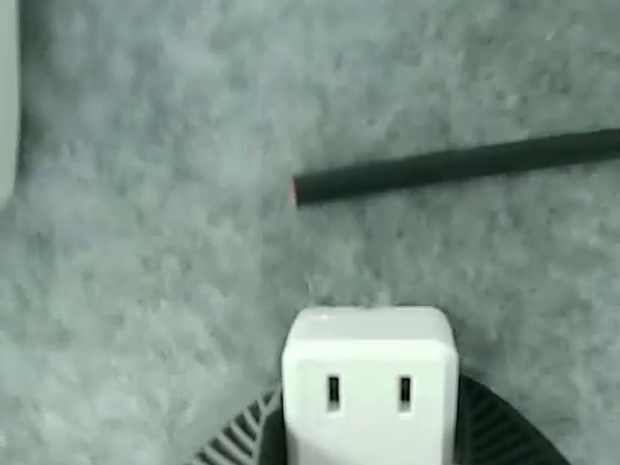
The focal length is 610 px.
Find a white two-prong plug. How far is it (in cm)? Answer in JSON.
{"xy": [370, 374], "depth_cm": 9.2}
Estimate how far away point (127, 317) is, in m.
0.10
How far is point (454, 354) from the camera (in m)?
0.09
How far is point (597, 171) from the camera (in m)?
0.10
